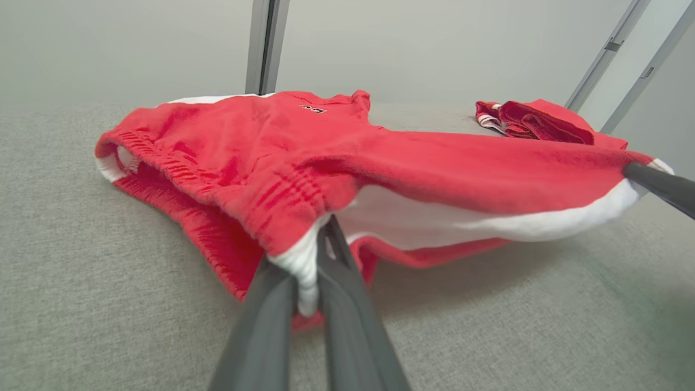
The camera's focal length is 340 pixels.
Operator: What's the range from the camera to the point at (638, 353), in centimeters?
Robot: approximately 21.3 centimeters
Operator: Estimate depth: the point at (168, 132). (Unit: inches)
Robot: approximately 8.2 inches
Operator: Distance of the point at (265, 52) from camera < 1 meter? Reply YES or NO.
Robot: YES
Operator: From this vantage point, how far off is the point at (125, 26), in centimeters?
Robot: approximately 48.6 centimeters
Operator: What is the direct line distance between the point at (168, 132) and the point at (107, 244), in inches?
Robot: approximately 3.3 inches
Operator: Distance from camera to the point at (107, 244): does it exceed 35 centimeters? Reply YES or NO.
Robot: NO
